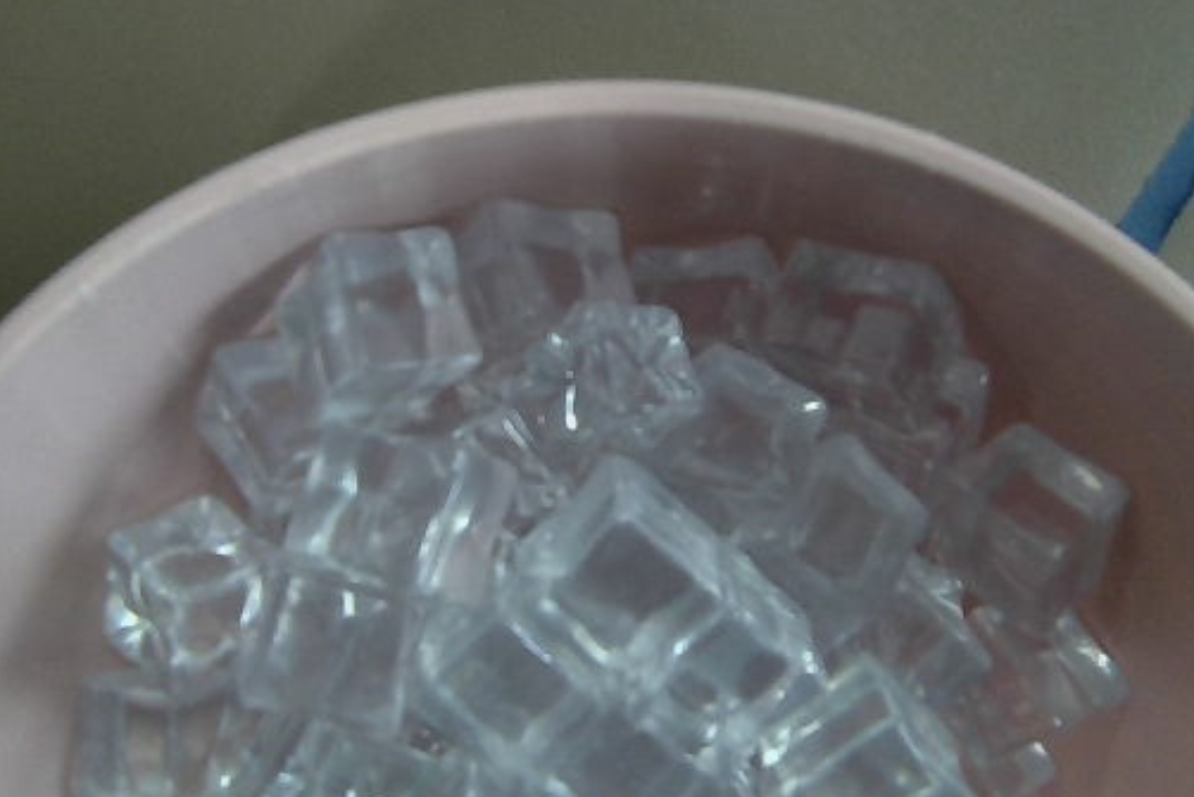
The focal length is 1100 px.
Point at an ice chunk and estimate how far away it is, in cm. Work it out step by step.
Pixel: (379, 327)
Edges: (291, 342), (459, 298)
Apparent size = √((459 - 291)² + (342 - 298)²) = 174 px
True size ≈ 2.5 cm
Distance from the camera = focal length × true size / apparent size = 1100 × 2.5 / 174 = 15.8 cm
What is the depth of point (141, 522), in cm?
17.5
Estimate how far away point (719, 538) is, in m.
0.167
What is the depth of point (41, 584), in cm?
16.1
